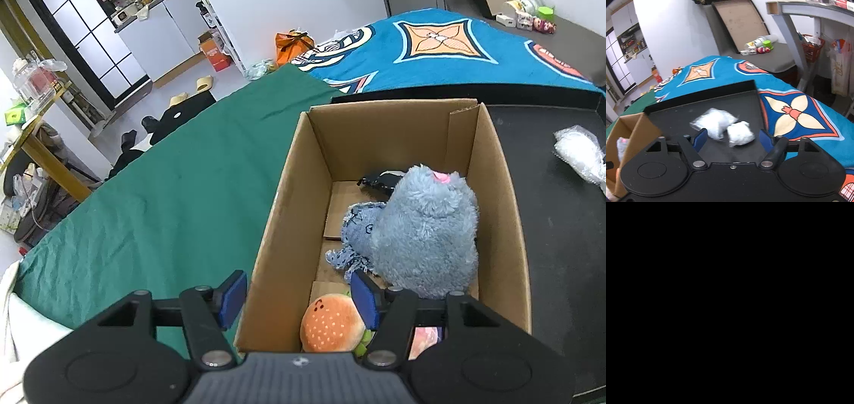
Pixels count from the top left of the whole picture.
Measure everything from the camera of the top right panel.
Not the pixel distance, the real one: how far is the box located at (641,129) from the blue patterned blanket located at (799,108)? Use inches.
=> 12.7
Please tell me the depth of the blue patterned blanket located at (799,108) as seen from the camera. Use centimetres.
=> 21.3
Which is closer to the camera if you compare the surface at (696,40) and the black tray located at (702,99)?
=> black tray located at (702,99)
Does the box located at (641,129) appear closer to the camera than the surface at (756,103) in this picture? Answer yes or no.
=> Yes.
